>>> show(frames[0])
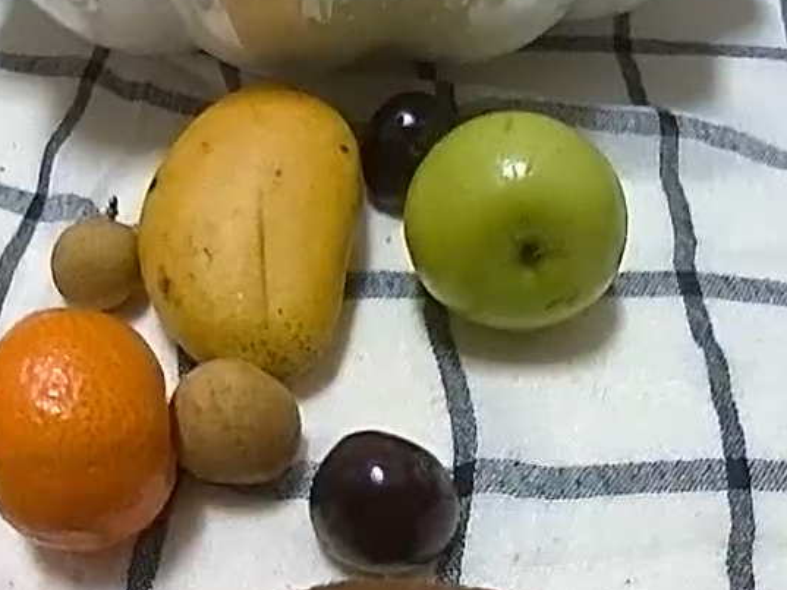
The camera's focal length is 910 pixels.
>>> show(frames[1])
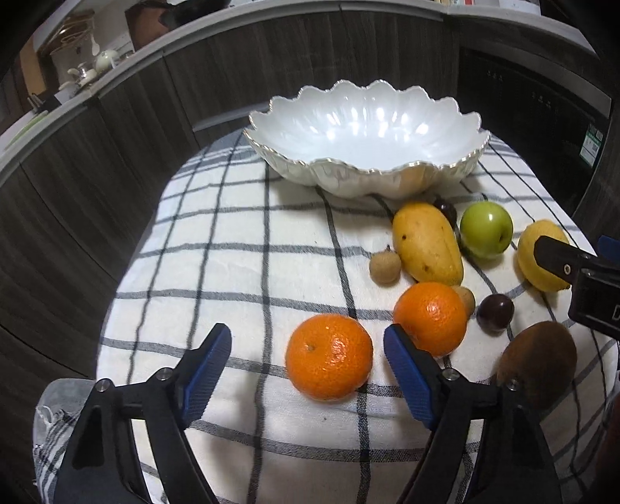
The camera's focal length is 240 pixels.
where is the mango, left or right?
right
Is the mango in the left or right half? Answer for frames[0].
left
